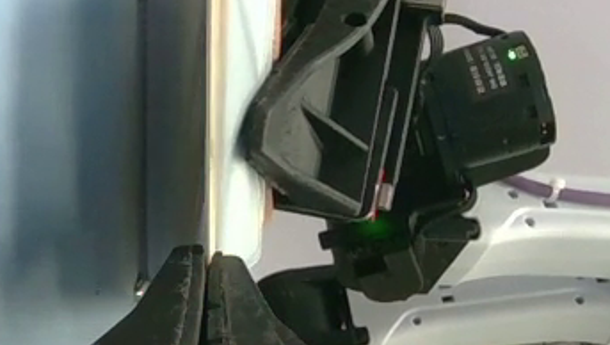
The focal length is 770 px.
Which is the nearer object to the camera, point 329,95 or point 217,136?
point 217,136

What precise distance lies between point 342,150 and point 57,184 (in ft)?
0.453

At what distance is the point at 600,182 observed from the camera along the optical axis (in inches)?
18.90

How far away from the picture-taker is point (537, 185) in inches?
17.94

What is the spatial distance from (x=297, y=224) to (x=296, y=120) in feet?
2.088

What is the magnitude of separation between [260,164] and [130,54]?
0.068m

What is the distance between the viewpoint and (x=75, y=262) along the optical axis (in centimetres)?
15.1

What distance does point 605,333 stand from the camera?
533 mm

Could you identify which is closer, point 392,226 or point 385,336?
point 392,226

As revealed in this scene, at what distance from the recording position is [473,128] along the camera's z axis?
0.359 metres

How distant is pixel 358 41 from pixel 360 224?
0.487 ft

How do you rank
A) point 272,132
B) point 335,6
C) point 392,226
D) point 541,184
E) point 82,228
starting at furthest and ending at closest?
point 541,184 > point 392,226 > point 335,6 > point 272,132 > point 82,228

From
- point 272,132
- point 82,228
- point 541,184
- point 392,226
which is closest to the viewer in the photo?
point 82,228

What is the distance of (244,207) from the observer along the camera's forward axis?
0.209 metres

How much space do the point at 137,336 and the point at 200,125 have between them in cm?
7.3

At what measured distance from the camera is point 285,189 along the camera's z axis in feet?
0.782

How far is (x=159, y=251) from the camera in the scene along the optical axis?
0.170 m

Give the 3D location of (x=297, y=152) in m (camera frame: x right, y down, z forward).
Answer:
(-0.003, -0.006, 0.237)

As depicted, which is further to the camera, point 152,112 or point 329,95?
point 329,95

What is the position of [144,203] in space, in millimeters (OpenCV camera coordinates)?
(-36, 7, 168)

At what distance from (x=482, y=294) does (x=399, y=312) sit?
2.26 inches

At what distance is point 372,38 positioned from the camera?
10.87 inches

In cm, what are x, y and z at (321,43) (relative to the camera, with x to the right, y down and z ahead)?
(0.4, -4.1, 24.6)
